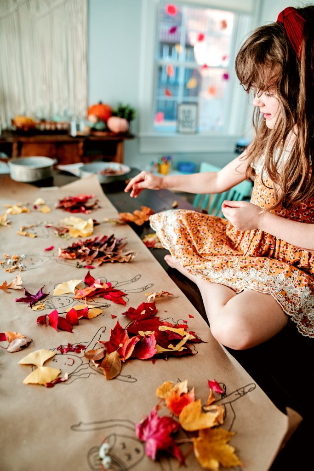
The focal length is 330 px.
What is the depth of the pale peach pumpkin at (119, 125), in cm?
291.4
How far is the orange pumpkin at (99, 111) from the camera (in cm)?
295.9
